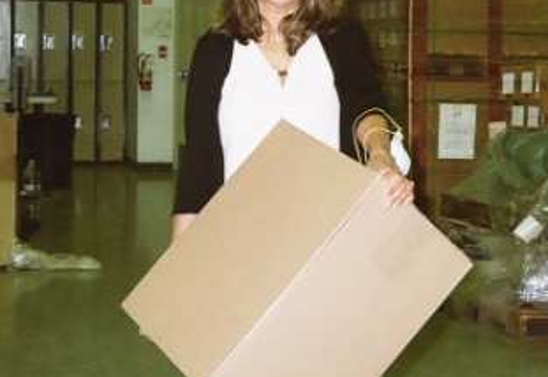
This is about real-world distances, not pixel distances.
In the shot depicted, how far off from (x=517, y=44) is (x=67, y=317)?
8.43 ft

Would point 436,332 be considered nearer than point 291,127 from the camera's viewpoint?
No

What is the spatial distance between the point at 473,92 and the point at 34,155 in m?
4.31

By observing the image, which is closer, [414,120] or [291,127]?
[291,127]

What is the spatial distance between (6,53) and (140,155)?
1.67 meters

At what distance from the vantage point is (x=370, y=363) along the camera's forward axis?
1.75 metres

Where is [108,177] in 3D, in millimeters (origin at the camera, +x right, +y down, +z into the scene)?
(-1526, -107, 10341)

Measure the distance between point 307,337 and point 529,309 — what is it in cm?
307

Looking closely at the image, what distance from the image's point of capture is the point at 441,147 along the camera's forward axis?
5551 millimetres

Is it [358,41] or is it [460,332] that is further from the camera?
[460,332]

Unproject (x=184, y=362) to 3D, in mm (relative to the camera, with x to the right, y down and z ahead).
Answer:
(-139, 268, 1745)

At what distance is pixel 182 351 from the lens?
1.76 m

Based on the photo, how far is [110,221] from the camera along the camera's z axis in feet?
24.9

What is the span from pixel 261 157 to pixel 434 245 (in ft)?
1.05

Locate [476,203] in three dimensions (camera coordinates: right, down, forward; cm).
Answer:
(93, 7, 513)

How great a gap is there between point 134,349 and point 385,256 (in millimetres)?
2796

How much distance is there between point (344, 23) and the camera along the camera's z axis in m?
2.01

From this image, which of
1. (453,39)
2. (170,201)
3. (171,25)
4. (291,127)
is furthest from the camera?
(171,25)

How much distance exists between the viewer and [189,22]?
439 inches

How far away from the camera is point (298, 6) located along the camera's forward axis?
1996mm

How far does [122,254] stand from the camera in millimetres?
6410

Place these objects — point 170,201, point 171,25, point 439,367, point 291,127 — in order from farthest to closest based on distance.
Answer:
point 171,25, point 170,201, point 439,367, point 291,127

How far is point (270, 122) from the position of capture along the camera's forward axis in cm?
198
